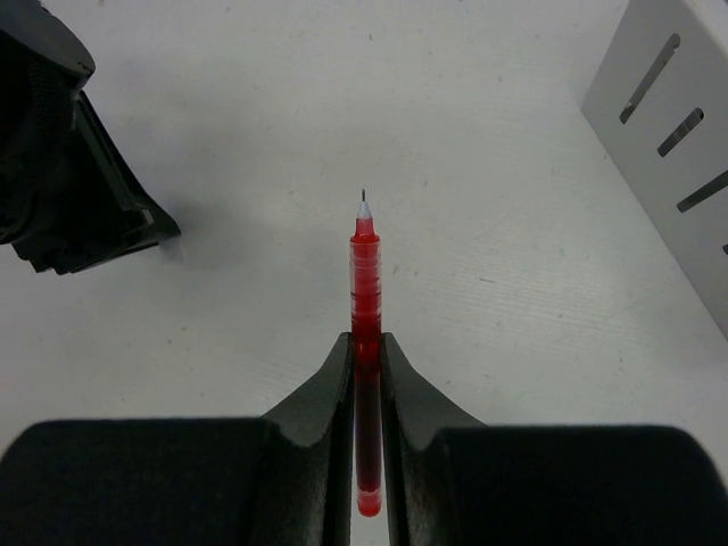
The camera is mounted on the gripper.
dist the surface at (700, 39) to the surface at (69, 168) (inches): 12.2
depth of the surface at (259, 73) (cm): 36.6
